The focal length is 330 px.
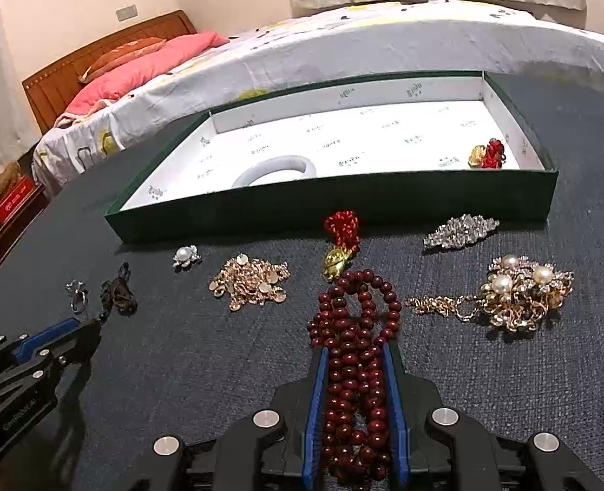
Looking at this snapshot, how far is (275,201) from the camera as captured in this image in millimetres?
195

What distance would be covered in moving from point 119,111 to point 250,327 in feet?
3.066

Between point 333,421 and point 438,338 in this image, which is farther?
point 438,338

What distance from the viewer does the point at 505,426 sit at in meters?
0.091

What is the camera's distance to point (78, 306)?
23.2 cm

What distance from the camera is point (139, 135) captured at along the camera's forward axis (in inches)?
31.70

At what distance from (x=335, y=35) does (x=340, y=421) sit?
2.007ft

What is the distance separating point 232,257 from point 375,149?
0.466ft

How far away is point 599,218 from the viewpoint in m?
0.142

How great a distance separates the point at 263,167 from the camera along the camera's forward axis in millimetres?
274

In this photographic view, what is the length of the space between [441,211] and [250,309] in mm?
116

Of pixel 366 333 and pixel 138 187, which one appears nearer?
pixel 366 333

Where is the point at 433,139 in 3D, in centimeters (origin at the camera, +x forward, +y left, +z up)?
(25.0, -10.6, 9.0)

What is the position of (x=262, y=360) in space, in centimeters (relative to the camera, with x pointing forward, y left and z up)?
(14.7, 1.9, -5.3)

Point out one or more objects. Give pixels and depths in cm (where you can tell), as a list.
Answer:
- dark red bead strand (354, 343)
- red-gold charm (487, 154): 19.2 cm
- crystal brooch (460, 231): 15.9 cm
- white bangle (272, 168)

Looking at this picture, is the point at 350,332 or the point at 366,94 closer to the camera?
the point at 350,332

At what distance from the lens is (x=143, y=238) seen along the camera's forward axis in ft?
0.843

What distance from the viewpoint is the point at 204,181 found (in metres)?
0.307
